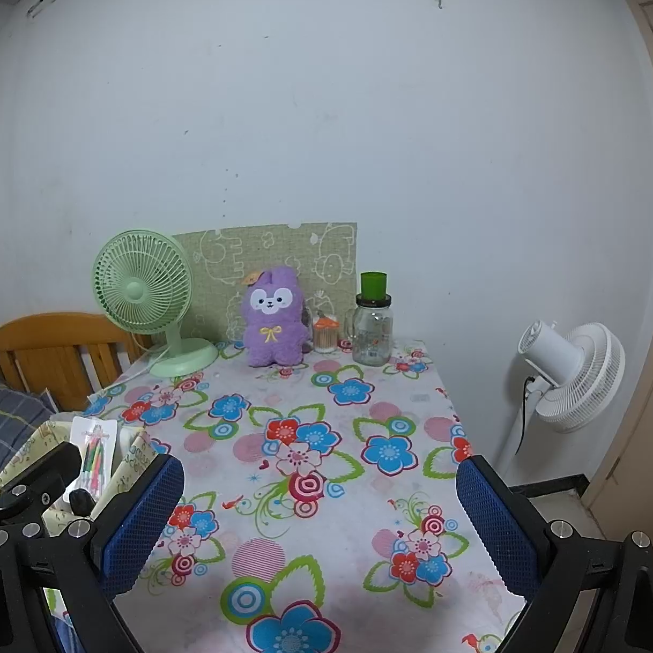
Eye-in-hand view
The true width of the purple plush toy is 4.8 inches.
